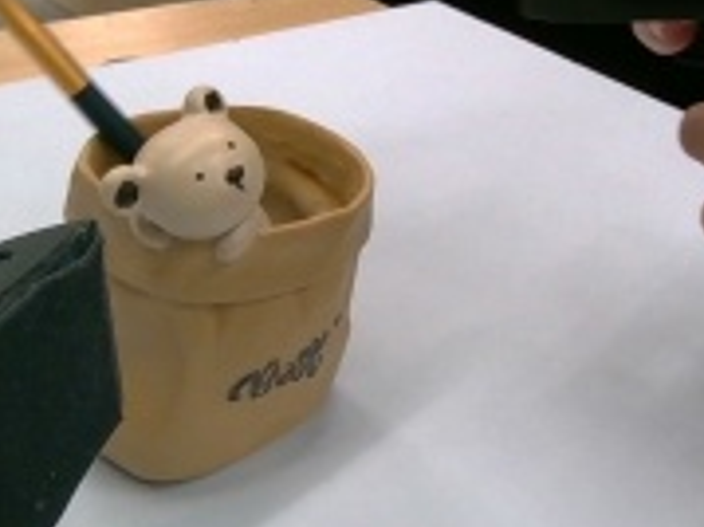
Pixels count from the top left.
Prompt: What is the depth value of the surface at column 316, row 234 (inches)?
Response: roughly 8.4 inches

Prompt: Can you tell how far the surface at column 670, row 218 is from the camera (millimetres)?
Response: roughly 410 millimetres

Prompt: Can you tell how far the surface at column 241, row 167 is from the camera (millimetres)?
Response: roughly 184 millimetres

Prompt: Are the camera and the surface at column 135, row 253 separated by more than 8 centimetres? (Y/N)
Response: Y

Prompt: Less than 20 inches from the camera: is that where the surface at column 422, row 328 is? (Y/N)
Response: Y

